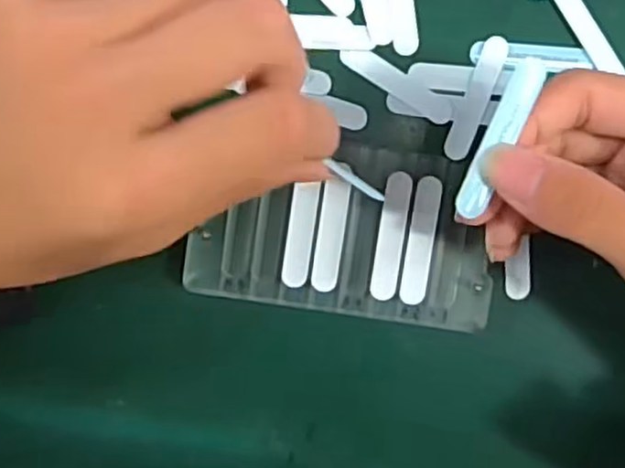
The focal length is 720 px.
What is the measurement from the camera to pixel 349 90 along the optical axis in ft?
0.95

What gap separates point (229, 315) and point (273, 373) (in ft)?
0.10

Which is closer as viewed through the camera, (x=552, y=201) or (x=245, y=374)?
(x=552, y=201)

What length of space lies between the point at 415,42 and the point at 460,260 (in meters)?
0.09

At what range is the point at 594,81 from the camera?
0.726ft

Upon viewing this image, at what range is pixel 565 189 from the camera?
20.6 centimetres

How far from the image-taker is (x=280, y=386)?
30.8 cm

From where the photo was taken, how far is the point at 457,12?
28.6cm

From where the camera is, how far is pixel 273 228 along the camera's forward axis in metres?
0.29

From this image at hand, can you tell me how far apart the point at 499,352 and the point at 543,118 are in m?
0.12

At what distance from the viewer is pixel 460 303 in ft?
0.95

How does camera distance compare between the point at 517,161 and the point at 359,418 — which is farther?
the point at 359,418

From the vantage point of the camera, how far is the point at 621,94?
221 mm

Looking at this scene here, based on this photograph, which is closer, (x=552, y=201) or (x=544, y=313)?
(x=552, y=201)

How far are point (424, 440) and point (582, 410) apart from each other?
0.07m

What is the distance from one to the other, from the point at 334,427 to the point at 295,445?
19 millimetres

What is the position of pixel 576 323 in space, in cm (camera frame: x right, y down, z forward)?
(11.1, 3.7, 29.7)

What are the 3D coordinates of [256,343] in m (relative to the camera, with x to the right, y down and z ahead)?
(-0.023, 0.046, 0.305)

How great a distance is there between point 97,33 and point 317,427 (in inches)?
7.61

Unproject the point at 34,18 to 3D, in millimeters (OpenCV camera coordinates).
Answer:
(-67, -52, 177)

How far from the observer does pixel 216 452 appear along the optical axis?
0.31 m
